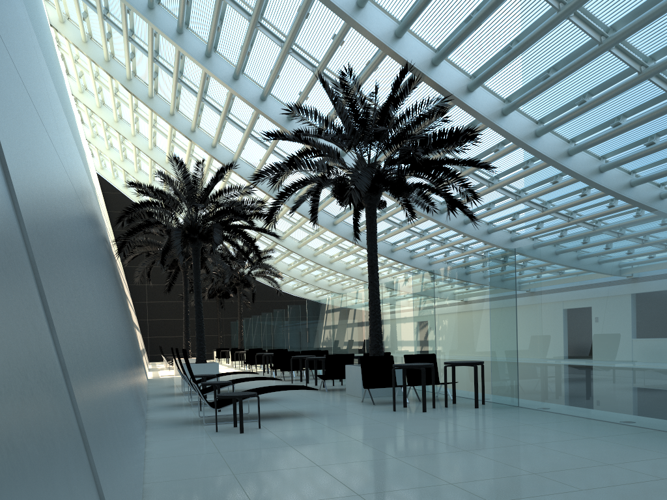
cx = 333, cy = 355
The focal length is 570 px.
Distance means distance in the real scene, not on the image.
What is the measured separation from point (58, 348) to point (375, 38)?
11.4m

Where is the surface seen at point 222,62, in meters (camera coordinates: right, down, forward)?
(-3.25, -8.60, 16.64)

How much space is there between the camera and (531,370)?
9153 mm

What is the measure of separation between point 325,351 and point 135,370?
8607 millimetres

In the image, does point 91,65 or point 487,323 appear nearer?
point 487,323

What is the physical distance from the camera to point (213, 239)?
49.2ft

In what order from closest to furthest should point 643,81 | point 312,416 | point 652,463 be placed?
point 652,463 < point 312,416 < point 643,81

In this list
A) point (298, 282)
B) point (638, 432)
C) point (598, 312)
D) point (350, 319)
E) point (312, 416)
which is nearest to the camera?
point (638, 432)

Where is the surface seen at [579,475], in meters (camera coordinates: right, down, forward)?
(2.11, 1.03, 4.87)

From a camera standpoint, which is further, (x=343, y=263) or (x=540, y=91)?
(x=343, y=263)

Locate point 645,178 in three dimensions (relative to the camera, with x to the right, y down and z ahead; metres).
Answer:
(7.30, -4.14, 13.27)

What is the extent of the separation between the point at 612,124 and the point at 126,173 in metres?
31.3

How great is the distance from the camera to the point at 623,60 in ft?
32.7

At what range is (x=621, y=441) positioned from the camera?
20.7 feet

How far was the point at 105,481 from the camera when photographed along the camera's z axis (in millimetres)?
2765

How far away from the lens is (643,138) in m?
12.3

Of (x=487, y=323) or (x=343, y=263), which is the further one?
(x=343, y=263)

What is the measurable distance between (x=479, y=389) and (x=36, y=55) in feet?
27.9

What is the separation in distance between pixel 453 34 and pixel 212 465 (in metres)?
10.3

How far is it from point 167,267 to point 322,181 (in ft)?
34.7

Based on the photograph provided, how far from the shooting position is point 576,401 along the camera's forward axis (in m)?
8.21

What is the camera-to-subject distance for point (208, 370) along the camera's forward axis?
16324 millimetres

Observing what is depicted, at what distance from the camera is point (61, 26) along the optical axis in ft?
68.3
